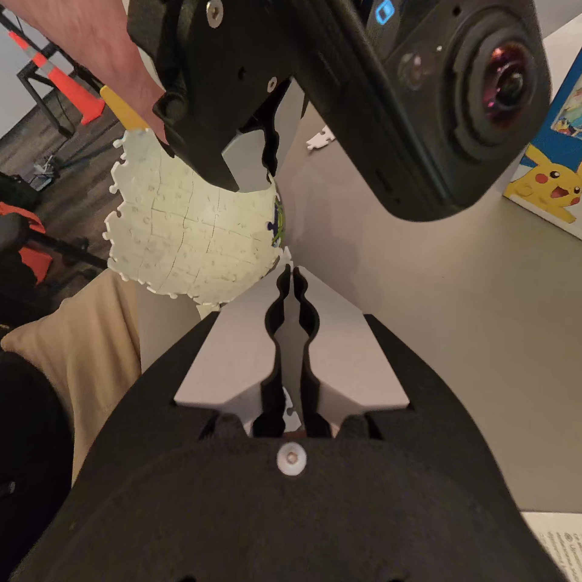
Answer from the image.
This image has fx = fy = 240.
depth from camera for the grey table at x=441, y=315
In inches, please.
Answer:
Roughly 6.4 in.
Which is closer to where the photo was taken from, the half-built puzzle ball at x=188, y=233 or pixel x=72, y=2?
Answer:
It looks like pixel x=72, y=2 is nearer.
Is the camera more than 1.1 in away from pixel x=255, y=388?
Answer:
yes
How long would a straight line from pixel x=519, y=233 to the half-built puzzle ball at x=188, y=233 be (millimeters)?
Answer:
Roughly 261 mm in a straight line.
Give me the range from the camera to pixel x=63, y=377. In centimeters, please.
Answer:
28.5 cm, roughly.
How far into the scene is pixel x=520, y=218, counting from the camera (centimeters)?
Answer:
Estimated at 16.3 cm.
